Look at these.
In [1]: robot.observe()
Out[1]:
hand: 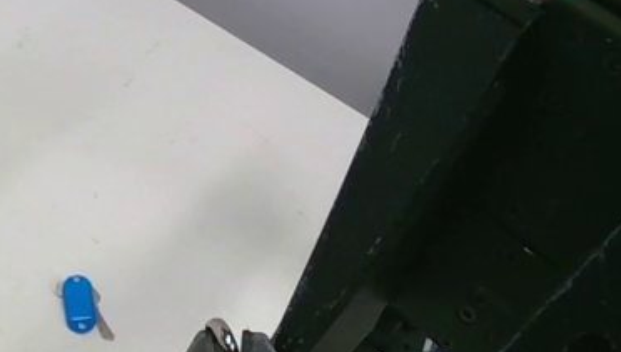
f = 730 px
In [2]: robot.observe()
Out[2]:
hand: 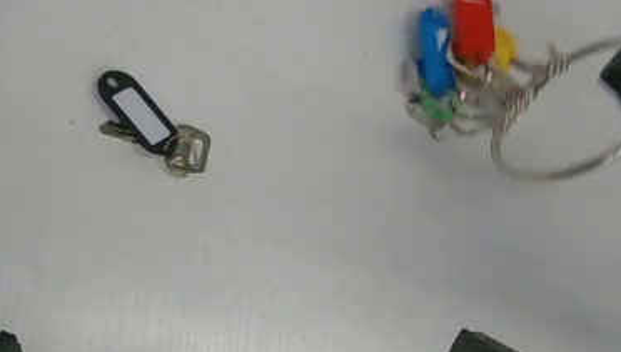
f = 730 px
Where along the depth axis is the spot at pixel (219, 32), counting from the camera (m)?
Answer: 0.373 m
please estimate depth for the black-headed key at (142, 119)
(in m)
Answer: 0.341 m
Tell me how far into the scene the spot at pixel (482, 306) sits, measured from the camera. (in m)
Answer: 0.389 m
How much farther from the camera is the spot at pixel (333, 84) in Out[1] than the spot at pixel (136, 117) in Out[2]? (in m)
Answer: 0.557 m
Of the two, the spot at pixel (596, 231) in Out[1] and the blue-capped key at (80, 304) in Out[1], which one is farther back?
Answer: the blue-capped key at (80, 304) in Out[1]
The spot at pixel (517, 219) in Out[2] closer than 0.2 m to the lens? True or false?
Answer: false
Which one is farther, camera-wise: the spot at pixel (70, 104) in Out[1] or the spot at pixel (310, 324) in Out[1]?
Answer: the spot at pixel (70, 104) in Out[1]
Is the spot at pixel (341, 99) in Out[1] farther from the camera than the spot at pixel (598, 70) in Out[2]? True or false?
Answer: true
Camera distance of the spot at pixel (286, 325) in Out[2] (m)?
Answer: 0.347 m
